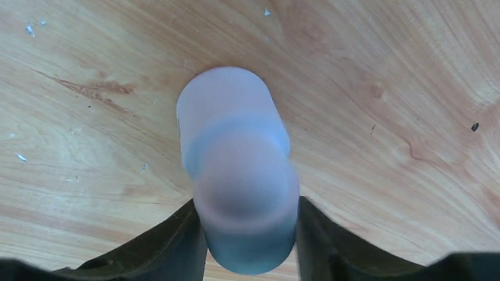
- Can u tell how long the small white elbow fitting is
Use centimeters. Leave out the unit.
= 7.5
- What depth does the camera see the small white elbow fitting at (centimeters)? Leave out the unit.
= 10.4
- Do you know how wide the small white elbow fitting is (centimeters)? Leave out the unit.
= 3.2
